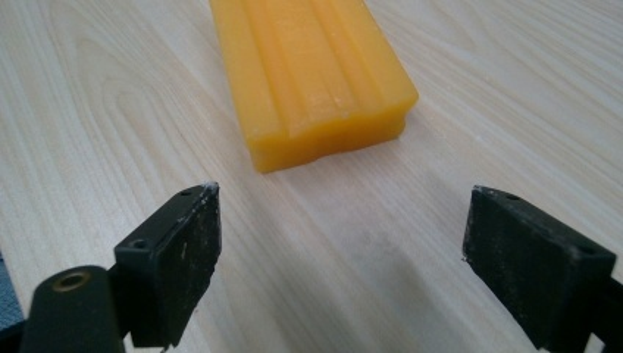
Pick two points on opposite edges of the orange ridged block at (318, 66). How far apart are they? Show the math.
Actual size ≈ 7.0 cm
Endpoints: (231, 88), (391, 48)
Size in pixels = √((391 − 231)² + (88 − 48)²) = 165 px
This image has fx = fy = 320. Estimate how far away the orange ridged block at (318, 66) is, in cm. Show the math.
Distance = focal length × actual size / size in pixels = 320 × 7.0 / 165 = 13.6 cm
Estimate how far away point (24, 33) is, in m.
0.18
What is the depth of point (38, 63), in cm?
17.3
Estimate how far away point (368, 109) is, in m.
0.12
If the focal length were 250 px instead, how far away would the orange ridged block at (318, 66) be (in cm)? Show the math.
Distance = focal length × actual size / size in pixels = 250 × 7.0 / 165 = 10.6 cm
